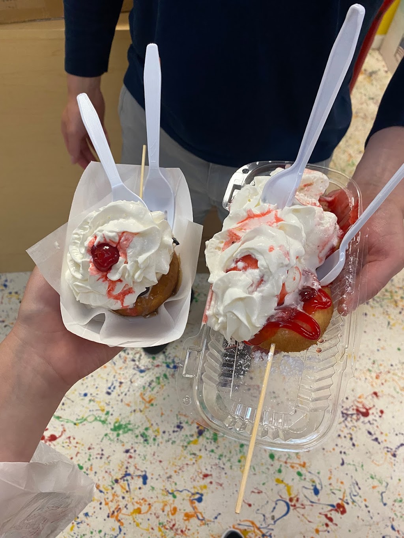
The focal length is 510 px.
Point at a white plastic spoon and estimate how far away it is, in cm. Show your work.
Location: (320, 108)
Edges: (278, 205), (362, 7)
Apparent size = sqrt((362 - 278)^2 + (205 - 7)^2) = 215 px
Actual size ≈ 14.1 cm
Distance from the camera = focal length * actual size / apparent size = 510 * 14.1 / 215 = 33.4 cm
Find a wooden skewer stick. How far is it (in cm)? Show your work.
Location: (255, 431)
Edges: (237, 513), (274, 343)
Apparent size = sqrt((274 - 237)^2 + (513 - 343)^2) = 174 px
Actual size ≈ 11.3 cm
Distance from the camera = focal length * actual size / apparent size = 510 * 11.3 / 174 = 33.1 cm
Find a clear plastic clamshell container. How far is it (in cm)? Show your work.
Location: (290, 374)
Edges: (245, 441), (345, 176)
Apparent size = sqrt((345 - 245)^2 + (441 - 176)^2) = 283 px
Actual size ≈ 21.3 cm
Distance from the camera = focal length * actual size / apparent size = 510 * 21.3 / 283 = 38.4 cm
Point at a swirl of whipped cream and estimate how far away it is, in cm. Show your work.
Location: (266, 255)
Edges: (215, 330), (321, 175)
Apparent size = sqrt((321 - 215)^2 + (330 - 175)^2) = 188 px
Actual size ≈ 13.4 cm
Distance from the camera = focal length * actual size / apparent size = 510 * 13.4 / 188 = 36.4 cm
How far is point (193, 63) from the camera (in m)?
0.423
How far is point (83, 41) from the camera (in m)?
0.465
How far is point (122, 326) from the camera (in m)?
0.405
